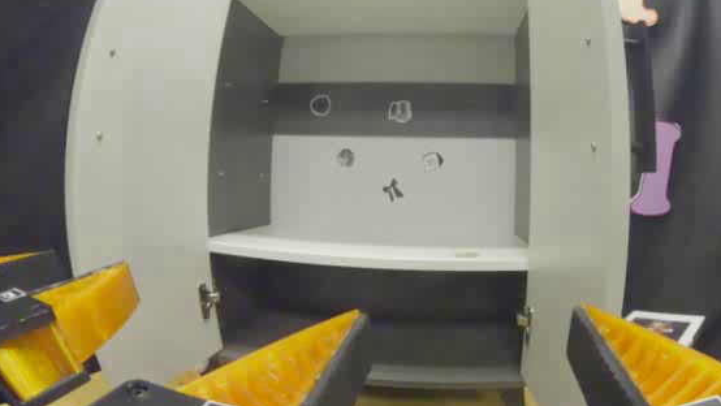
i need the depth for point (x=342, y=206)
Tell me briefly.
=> Close to 0.843 m.
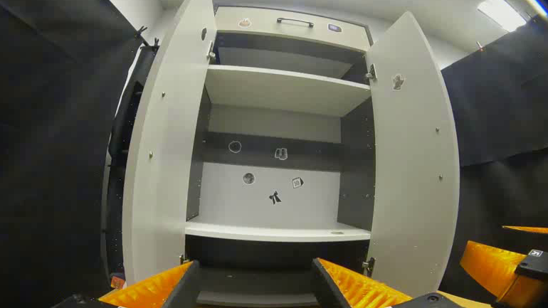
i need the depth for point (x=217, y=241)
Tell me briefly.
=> Close to 0.678 m.
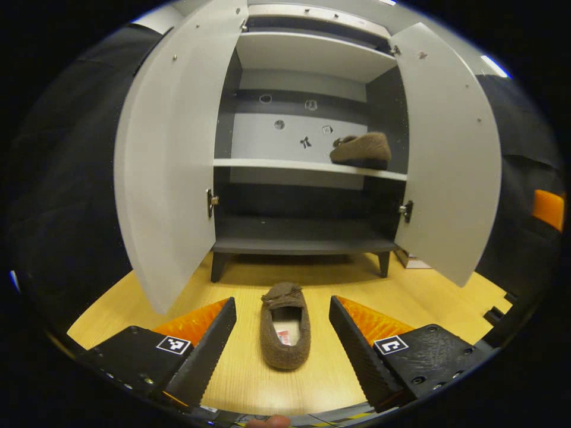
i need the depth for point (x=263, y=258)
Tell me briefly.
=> Close to 0.563 m.
